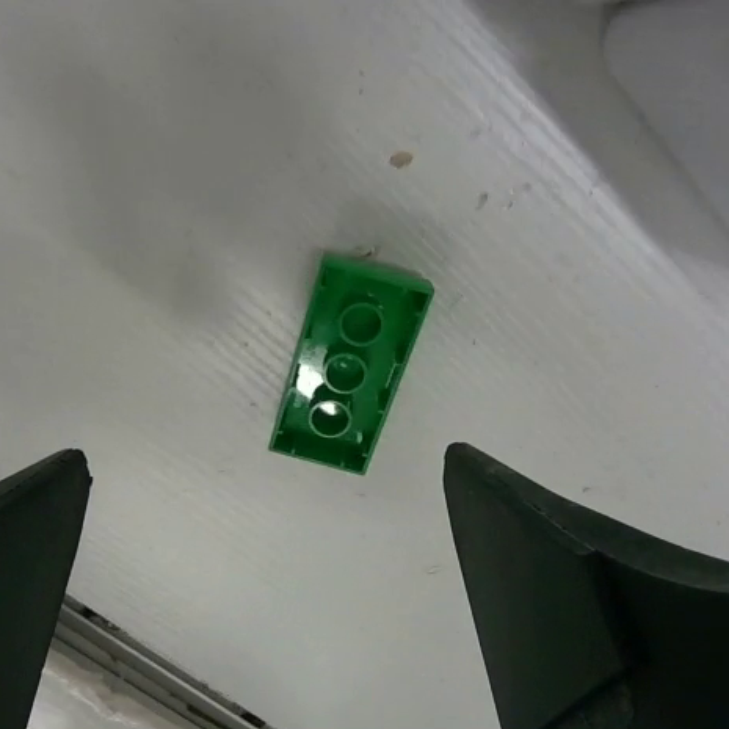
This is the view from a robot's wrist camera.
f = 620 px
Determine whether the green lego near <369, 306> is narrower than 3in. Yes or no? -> yes
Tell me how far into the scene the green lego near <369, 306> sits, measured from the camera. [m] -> roughly 0.171m
